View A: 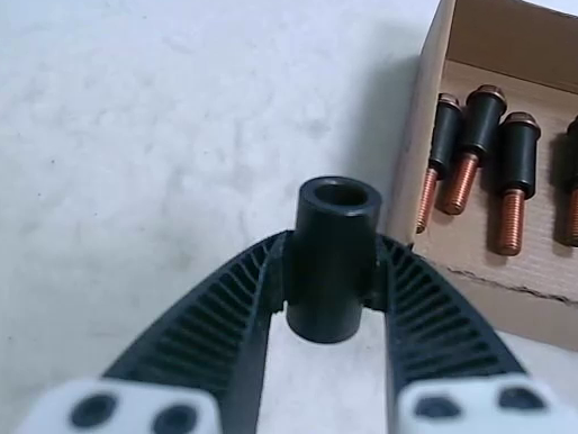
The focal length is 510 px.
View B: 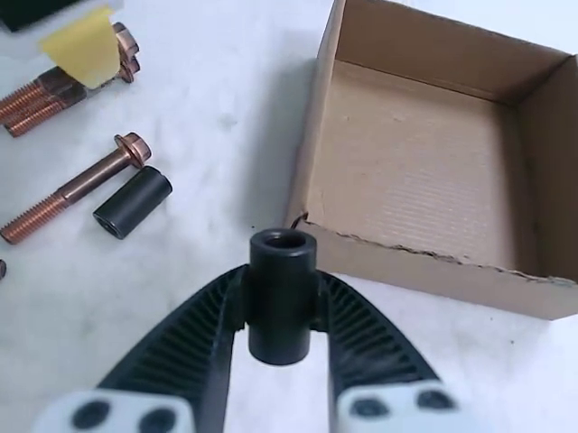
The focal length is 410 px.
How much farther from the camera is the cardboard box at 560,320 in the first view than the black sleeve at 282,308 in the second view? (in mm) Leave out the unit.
61
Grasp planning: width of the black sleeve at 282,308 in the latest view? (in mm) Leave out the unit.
24
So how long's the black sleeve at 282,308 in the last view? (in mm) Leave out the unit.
43
